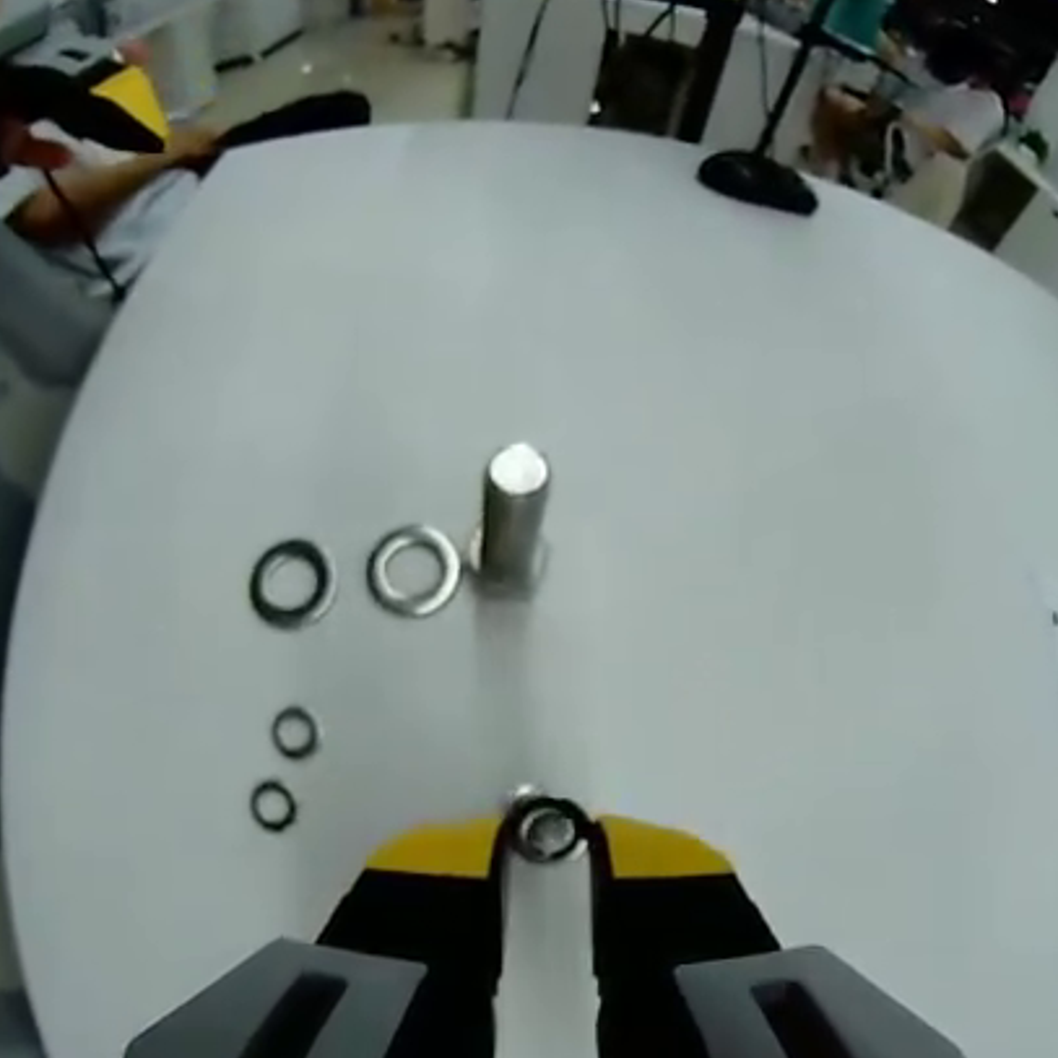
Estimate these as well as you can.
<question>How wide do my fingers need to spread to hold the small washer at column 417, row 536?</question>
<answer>roughly 36mm</answer>
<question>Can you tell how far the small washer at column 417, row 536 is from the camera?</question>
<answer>roughly 210mm</answer>
